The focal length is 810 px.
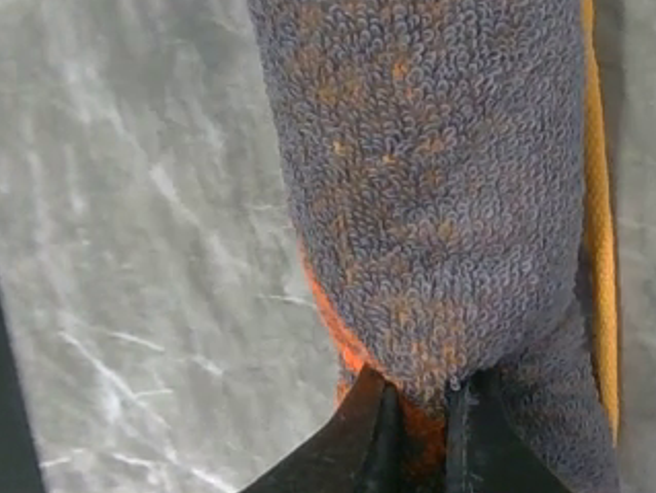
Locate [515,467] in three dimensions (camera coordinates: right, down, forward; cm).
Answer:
(2.1, 2.5, 8.9)

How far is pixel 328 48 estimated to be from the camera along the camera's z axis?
0.365 ft

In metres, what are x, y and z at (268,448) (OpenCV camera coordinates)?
(-0.016, 0.055, 0.224)

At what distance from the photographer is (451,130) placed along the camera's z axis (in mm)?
111

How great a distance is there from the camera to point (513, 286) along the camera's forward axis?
4.69 inches

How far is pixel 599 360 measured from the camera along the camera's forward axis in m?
0.150

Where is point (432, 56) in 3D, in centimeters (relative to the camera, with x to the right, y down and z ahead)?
(1.4, -2.5, 10.8)

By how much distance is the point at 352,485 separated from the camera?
0.087 metres

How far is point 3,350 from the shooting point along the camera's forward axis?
0.297m

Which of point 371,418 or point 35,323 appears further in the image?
point 35,323

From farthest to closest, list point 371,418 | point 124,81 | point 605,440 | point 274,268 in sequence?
point 124,81
point 274,268
point 605,440
point 371,418

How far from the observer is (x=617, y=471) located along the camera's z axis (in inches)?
5.82

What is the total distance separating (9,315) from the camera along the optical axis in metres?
0.291

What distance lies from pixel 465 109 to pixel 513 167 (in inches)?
0.44

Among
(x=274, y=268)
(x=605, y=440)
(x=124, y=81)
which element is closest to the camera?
(x=605, y=440)

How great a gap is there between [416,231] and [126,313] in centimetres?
15.2

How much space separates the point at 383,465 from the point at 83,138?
17.8 centimetres

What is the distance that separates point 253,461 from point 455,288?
0.421ft

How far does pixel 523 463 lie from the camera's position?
9.0 centimetres

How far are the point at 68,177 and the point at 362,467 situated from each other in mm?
184

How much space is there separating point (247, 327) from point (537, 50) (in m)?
0.128

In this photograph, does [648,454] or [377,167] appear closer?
[377,167]

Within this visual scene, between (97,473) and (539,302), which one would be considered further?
(97,473)
